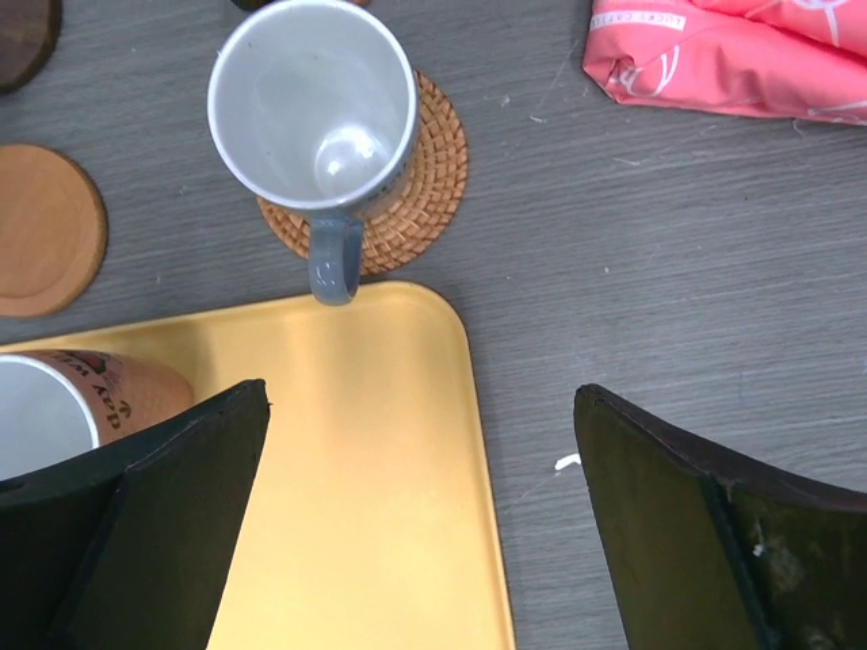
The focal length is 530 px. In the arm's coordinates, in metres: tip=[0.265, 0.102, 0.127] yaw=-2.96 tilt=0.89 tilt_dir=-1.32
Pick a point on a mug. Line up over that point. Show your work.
Mug: pixel (312, 88)
Going straight down, the gripper lands at: (441, 370)
Offset right in the image ~ -0.050 m
Offset up in the image ~ 0.118 m
Image right, in the arm's axes = (cos(yaw), sin(yaw)) = (cos(-2.96), sin(-2.96)) = (-0.984, -0.181)
Image up, in the arm's axes = (-sin(yaw), cos(yaw)) = (0.181, -0.984)
Move = offset right * image right + offset up * image up = -0.050 * (-0.984, -0.181) + 0.118 * (0.181, -0.984) = (0.071, -0.107) m
Target = tip + move = (0.265, 0.102) + (0.071, -0.107) = (0.336, -0.005) m
Distance to move = sqrt(0.071**2 + (-0.107)**2) = 0.128 m
Lined up to begin with (within 0.02 m)? 0.128 >= 0.02, so no
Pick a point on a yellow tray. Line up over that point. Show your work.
Yellow tray: pixel (369, 549)
Going straight down, the gripper lands at: (441, 370)
Offset right in the image ~ -0.036 m
Offset up in the image ~ -0.091 m
Image right, in the arm's axes = (cos(yaw), sin(yaw)) = (cos(-2.96), sin(-2.96)) = (-0.984, -0.181)
Image up, in the arm's axes = (-sin(yaw), cos(yaw)) = (0.181, -0.984)
Move = offset right * image right + offset up * image up = -0.036 * (-0.984, -0.181) + (-0.091) * (0.181, -0.984) = (0.019, 0.096) m
Target = tip + move = (0.265, 0.102) + (0.019, 0.096) = (0.284, 0.198) m
Distance to move = sqrt(0.019**2 + 0.096**2) = 0.098 m
Lined up to begin with (within 0.02 m)? 0.098 >= 0.02, so no
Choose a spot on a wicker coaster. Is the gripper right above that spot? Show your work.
Wicker coaster: pixel (398, 233)
Going straight down, the gripper lands at: (441, 370)
Offset right in the image ~ -0.020 m
Offset up in the image ~ 0.068 m
Image right, in the arm's axes = (cos(yaw), sin(yaw)) = (cos(-2.96), sin(-2.96)) = (-0.984, -0.181)
Image up, in the arm's axes = (-sin(yaw), cos(yaw)) = (0.181, -0.984)
Move = offset right * image right + offset up * image up = -0.020 * (-0.984, -0.181) + 0.068 * (0.181, -0.984) = (0.032, -0.063) m
Target = tip + move = (0.265, 0.102) + (0.032, -0.063) = (0.297, 0.039) m
Distance to move = sqrt(0.032**2 + (-0.063)**2) = 0.071 m
Lined up (within 0.02 m)? 0.071 >= 0.02, so no
